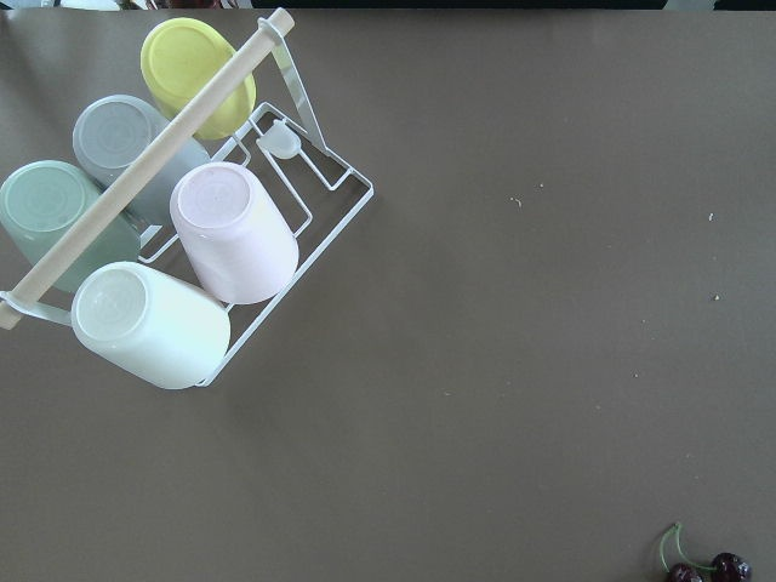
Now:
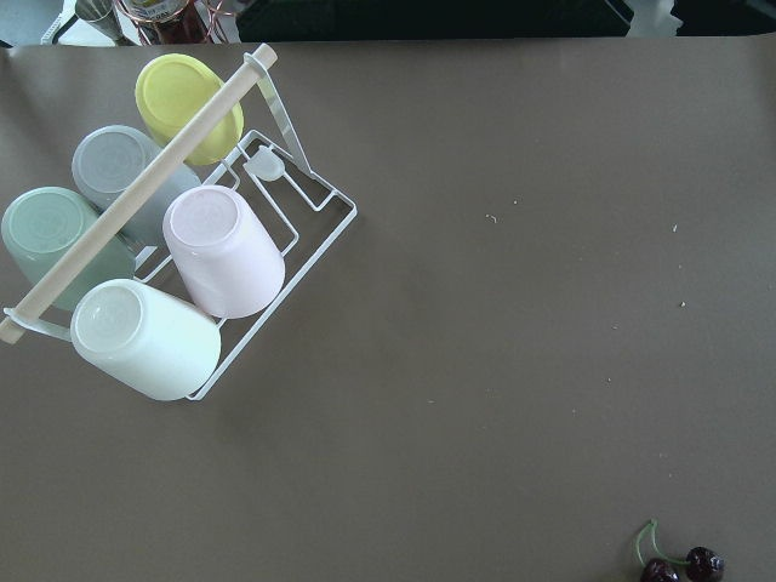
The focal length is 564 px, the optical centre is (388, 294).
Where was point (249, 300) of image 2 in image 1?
[259, 285]
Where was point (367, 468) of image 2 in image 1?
[381, 462]
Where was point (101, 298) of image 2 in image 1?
[103, 283]
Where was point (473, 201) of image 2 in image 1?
[497, 183]
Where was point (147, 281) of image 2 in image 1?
[152, 262]
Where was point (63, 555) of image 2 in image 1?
[65, 544]
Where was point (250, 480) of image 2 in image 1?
[258, 471]
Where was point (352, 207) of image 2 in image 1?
[368, 187]
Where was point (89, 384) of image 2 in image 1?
[91, 368]
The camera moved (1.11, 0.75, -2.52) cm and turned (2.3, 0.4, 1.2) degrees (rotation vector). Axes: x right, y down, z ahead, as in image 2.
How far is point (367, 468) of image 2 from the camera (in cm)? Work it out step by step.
In image 1: (381, 462)
Lens distortion: small
Without the rotation = (381, 462) rotated by (-2.3, -0.4, -1.2) degrees = (381, 487)
Shift in y = 487 − 468 = 19 px
Pixels from centre = 487 − 294 = 193 px
Depth = (focal length × move down − pixels from centre × move ahead) ÷ shift = (564 × 0.75 − 193 × (-2.52)) ÷ 19 = (423 − (-486.36)) ÷ 19 = 909.36 ÷ 19 = 47.9 cm
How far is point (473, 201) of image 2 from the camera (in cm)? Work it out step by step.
In image 1: (497, 183)
Lens distortion: small
Without the rotation = (497, 183) rotated by (-2.3, -0.4, -1.2) degrees = (490, 204)
Shift in x = 490 − 473 = 17 px
Pixels from centre = 490 − 388 = 102 px
Depth = (focal length × move right − pixels from centre × move ahead) ÷ shift = (564 × 1.11 − 102 × (-2.52)) ÷ 17 = (626.04 − (-257.04)) ÷ 17 = 883.08 ÷ 17 = 51.9 cm
